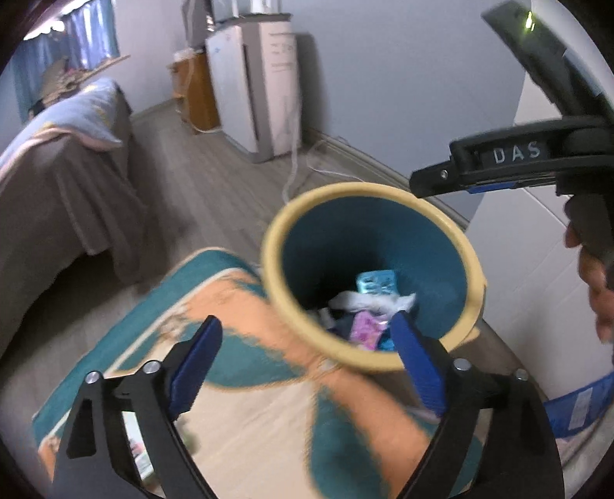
(1) How big is the depth gap between point (337, 364) and point (330, 423)? Measure in millimeters.
Solution: approx. 37mm
(2) Tell me how far into the scene point (383, 447) sits, measured from the camera. Measure in millimeters.
Solution: approx. 144mm
(3) Straight-line distance, point (383, 447) to point (489, 217)? Measure in millimeters.
Solution: approx. 402mm
(4) Is point (489, 217) nearer to the camera than point (184, 106), or the other way round?
Solution: point (489, 217)
(5) Estimate how far point (337, 364) lies from point (330, 423) in the physical scene. Measure in millimeters.
Solution: approx. 57mm
(6) Identify whichever of point (337, 302) and point (256, 238) lies farther from the camera.
Solution: point (256, 238)
(7) So how far is point (256, 238) from point (337, 302)? Measure in millimeters.
Solution: approx. 324mm
